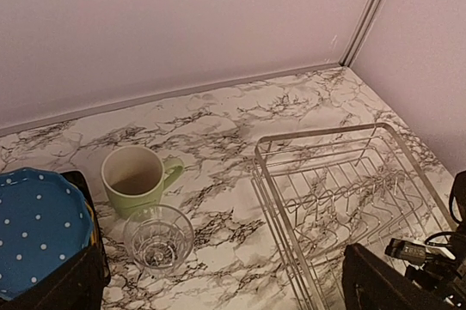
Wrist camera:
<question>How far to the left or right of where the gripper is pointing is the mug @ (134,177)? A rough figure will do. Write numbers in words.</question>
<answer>twelve centimetres to the left</answer>
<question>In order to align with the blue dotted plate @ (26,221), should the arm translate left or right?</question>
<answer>left</answer>
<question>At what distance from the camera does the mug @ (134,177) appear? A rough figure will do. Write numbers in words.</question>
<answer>forty centimetres</answer>
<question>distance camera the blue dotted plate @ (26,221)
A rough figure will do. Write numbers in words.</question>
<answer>thirty-one centimetres</answer>
